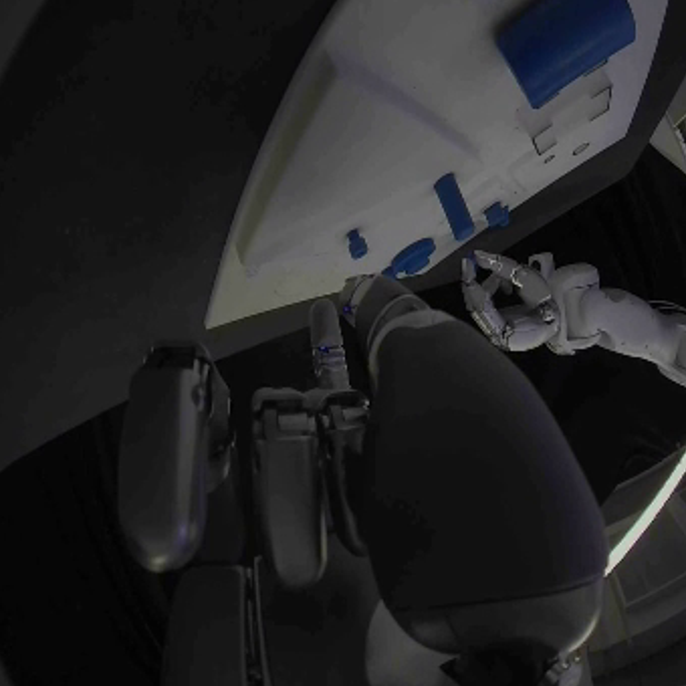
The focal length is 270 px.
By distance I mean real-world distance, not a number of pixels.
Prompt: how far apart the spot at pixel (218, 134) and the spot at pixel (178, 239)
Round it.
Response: ~2in

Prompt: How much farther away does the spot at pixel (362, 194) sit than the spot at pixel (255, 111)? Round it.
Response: ~2in

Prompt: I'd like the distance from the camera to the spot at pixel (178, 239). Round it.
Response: ~5in

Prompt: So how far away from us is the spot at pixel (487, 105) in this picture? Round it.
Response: ~5in

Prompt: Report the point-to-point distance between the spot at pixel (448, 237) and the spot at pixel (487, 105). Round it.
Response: ~8in

